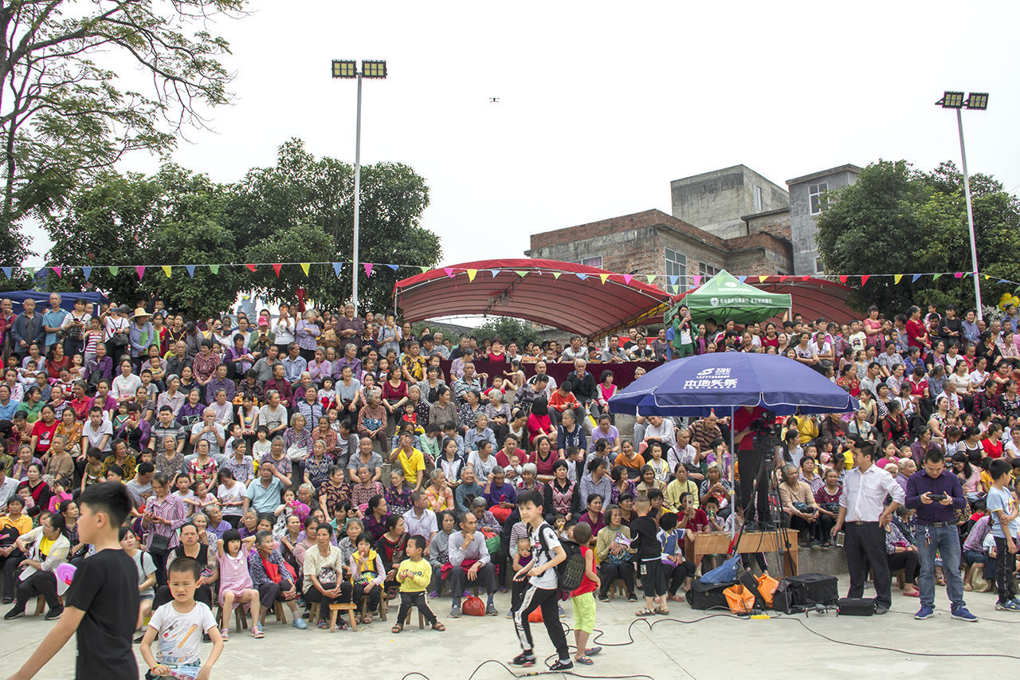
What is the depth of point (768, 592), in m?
7.94
